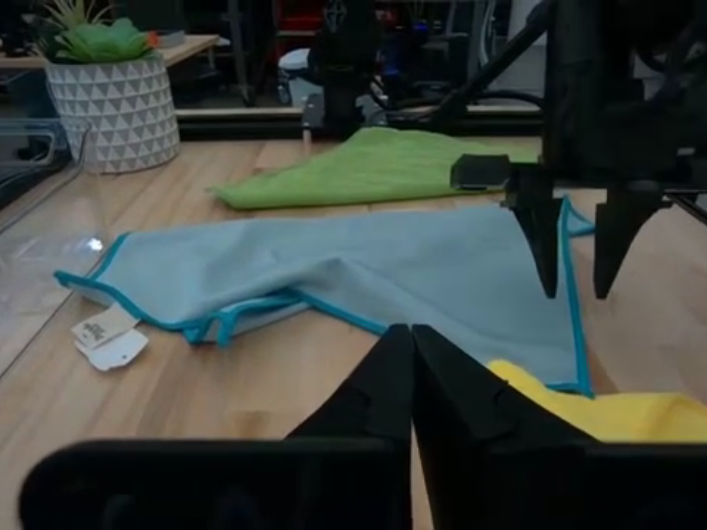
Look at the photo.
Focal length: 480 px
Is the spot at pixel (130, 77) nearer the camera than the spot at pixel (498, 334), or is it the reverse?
the spot at pixel (498, 334)
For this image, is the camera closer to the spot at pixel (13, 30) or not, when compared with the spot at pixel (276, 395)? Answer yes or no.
no
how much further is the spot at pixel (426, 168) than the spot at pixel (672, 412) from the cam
31.8 cm
